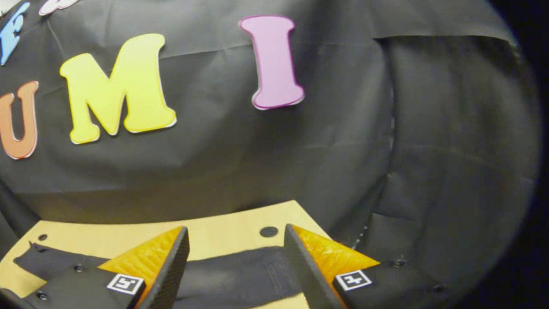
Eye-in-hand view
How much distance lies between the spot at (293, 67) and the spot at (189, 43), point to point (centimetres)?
Straight line: 30.0 cm.
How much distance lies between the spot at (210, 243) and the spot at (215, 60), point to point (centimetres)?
Straight line: 55.4 cm.
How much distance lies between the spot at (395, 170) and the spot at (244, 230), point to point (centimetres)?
Straight line: 62.8 cm.
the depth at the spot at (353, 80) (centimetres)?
61.4 cm, roughly.
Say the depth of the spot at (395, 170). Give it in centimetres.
Roughly 73.7 cm from the viewpoint.
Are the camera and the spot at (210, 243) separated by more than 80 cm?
Nope.
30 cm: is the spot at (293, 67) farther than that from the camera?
Yep.
